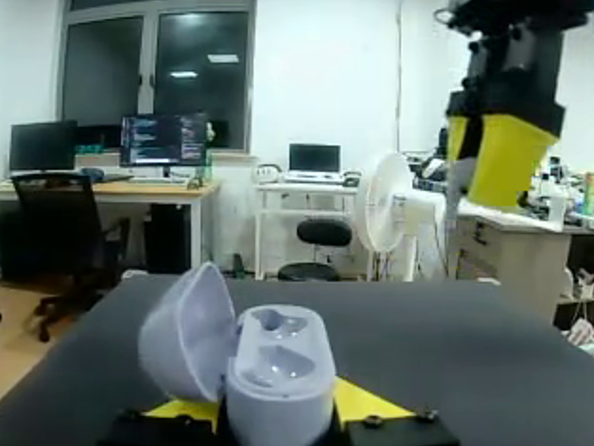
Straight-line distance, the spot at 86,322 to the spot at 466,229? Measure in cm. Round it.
As the crow flies, the spot at 86,322 to the spot at 466,229 is 165 centimeters.
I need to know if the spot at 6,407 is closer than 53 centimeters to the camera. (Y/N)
Y.
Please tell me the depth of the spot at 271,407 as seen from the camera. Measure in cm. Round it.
From where the picture was taken, the spot at 271,407 is about 8 centimeters away.
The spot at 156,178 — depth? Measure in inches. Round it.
The camera is separated from the spot at 156,178 by 97 inches.
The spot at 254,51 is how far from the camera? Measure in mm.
The depth of the spot at 254,51 is 2690 millimeters.
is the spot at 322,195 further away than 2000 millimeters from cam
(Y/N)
Y.
